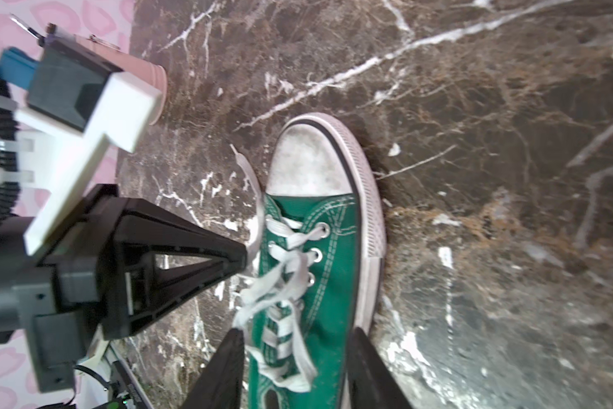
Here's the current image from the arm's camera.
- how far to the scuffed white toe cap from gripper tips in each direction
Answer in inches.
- 0.5 in to the right, 0.5 in up and 4.2 in forward.
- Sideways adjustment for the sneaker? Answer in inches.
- 0.5 in to the right.
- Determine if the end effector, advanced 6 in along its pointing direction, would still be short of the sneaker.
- Nope.
